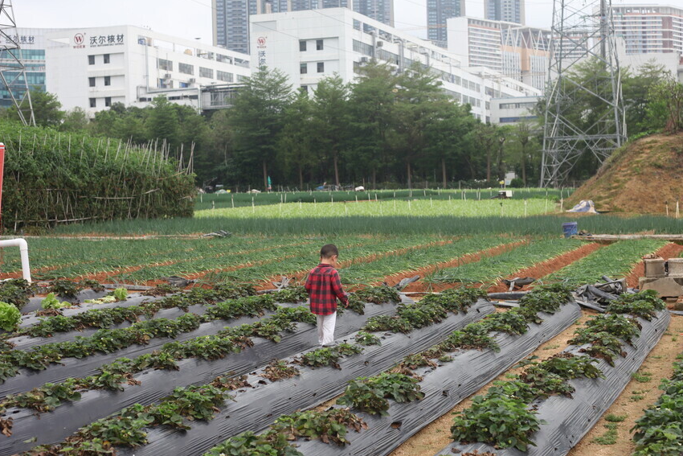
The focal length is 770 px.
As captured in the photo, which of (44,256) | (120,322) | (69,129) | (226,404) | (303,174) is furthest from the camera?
(303,174)

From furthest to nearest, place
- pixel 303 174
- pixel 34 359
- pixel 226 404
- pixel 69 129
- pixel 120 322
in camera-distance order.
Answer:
1. pixel 303 174
2. pixel 69 129
3. pixel 120 322
4. pixel 34 359
5. pixel 226 404

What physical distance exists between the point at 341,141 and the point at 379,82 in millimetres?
5746

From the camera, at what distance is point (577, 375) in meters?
6.32

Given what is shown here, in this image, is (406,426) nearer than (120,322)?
Yes

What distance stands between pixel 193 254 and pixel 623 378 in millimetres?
12312

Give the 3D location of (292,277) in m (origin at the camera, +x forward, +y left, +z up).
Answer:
(13.78, 0.87, -0.89)

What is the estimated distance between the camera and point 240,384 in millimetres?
6121

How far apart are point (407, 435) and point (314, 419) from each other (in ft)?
3.30

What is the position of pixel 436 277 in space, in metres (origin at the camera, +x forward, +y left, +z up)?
(12.92, -1.61, -0.83)

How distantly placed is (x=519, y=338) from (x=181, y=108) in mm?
66694

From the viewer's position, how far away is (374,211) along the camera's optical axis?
35608 mm

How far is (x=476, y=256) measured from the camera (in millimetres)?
16677

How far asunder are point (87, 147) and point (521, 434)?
25867 mm

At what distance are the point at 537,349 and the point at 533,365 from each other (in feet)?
7.13

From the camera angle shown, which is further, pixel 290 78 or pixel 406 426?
pixel 290 78

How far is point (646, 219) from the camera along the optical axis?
78.6ft

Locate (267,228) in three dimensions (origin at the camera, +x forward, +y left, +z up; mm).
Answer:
(24521, 2331, -1)

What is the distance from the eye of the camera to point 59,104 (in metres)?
64.1

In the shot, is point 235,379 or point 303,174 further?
point 303,174

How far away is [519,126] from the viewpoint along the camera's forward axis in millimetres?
67236

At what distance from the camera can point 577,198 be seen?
112 feet

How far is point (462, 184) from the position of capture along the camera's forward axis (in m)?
65.0
